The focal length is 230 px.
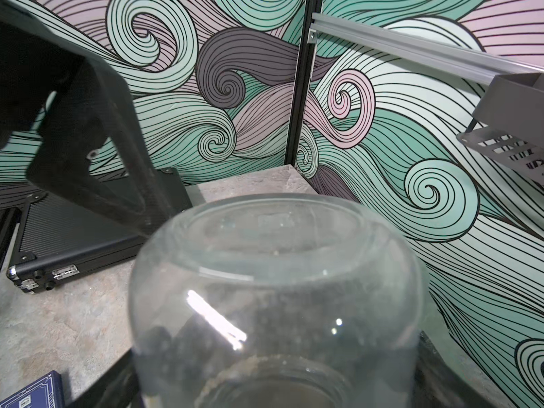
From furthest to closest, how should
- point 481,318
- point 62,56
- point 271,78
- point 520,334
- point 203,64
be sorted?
1. point 271,78
2. point 203,64
3. point 481,318
4. point 520,334
5. point 62,56

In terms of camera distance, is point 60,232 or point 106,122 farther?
point 60,232

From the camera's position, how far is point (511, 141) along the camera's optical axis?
0.210 m

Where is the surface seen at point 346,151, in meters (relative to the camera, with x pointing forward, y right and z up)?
(0.585, 0.194, 0.125)

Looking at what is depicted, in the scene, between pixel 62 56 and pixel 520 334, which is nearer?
pixel 62 56

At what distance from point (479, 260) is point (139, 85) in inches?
28.39

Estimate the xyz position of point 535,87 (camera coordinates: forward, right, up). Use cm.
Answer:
(25.8, 30.5, 12.6)

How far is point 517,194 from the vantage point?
32.4cm

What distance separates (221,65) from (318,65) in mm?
255

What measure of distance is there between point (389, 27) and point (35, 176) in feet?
1.793

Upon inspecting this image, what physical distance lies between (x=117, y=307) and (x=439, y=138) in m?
0.627

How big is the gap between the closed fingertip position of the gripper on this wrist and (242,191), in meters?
0.588

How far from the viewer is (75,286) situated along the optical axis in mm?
420

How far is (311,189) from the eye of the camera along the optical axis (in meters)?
0.684

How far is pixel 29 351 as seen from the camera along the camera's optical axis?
1.138 feet

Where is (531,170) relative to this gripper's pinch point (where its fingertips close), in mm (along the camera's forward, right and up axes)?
(107, 232, 78)

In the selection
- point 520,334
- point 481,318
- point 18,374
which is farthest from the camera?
point 481,318

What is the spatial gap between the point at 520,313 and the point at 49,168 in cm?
57.4

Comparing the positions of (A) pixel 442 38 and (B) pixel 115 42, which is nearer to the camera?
(A) pixel 442 38

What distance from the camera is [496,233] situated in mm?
355

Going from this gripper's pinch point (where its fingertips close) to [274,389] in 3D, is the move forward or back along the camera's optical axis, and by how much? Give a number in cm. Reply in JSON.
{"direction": "back", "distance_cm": 2.2}

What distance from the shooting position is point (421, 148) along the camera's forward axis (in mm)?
426

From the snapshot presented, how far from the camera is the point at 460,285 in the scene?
1.357 ft

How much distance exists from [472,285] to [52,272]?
728 mm

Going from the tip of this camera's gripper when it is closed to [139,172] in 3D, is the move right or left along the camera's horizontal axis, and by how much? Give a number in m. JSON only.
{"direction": "left", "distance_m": 0.066}

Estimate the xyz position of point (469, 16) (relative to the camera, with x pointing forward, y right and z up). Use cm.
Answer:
(32.5, 28.7, 25.4)

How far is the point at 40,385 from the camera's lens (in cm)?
31.0
